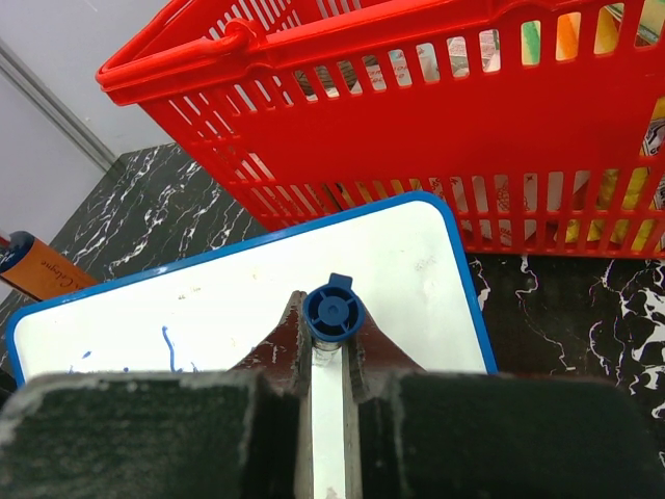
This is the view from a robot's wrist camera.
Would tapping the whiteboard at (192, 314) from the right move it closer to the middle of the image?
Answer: No
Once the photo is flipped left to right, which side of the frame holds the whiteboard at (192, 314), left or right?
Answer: Right
